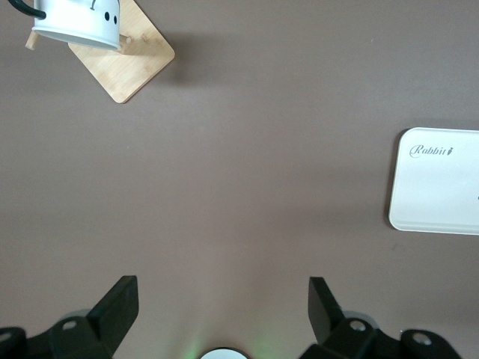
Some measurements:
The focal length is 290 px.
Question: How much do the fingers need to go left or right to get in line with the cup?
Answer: 16.2 centimetres to the left

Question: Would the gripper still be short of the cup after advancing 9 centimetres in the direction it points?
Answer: yes

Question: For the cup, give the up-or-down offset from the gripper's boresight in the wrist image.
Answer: 22.6 centimetres up

